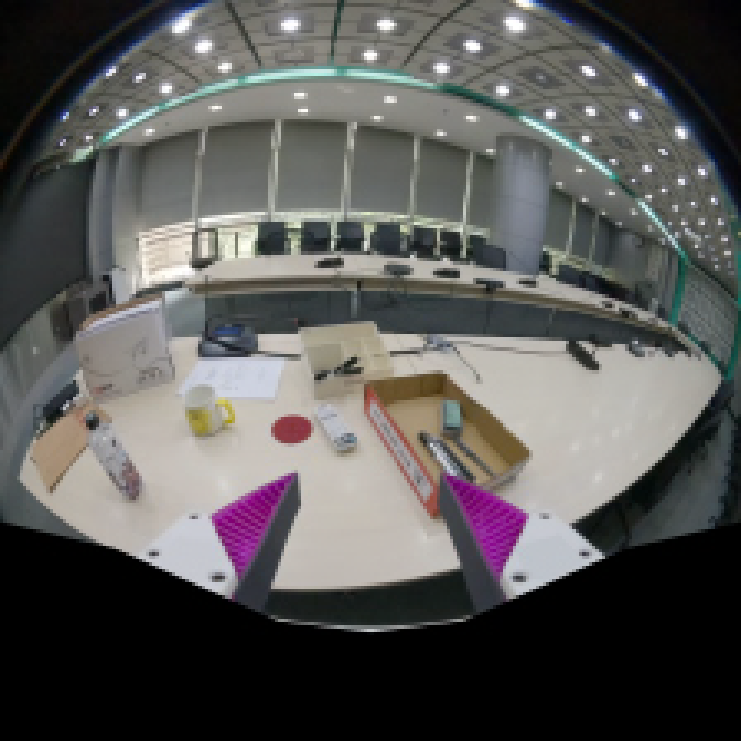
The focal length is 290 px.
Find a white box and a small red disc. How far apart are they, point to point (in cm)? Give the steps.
White box: at (325, 348), depth: about 75.8 cm
Small red disc: at (289, 431), depth: about 59.9 cm
Difference across the image: about 19.7 cm
Depth difference = 75.8 - 59.9 = 15.9 cm
Straight-line distance = sqrt(difference across the image^2 + depth difference^2) = sqrt(19.7^2 + 15.9^2) = 25.3 cm
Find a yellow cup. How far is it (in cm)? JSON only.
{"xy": [206, 415], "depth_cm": 52.6}
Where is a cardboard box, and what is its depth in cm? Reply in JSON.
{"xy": [421, 411], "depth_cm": 70.1}
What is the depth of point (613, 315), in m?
2.41
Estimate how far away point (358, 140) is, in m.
4.13
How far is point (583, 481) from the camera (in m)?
0.50
